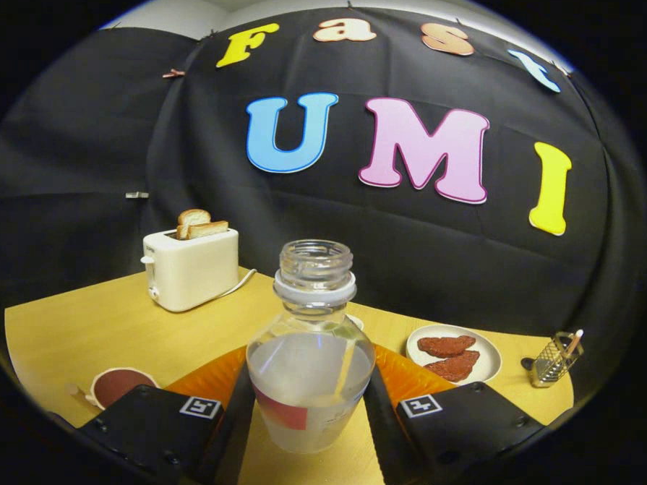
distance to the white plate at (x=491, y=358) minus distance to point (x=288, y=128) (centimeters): -34.0
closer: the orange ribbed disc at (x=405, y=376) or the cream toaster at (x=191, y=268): orange ribbed disc
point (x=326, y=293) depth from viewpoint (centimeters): 8.8
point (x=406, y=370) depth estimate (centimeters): 9.9
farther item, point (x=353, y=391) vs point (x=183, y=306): point (x=183, y=306)
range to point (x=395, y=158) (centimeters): 55.8
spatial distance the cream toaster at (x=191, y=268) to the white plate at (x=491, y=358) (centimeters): 60.7
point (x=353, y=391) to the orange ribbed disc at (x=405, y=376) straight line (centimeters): 2.7
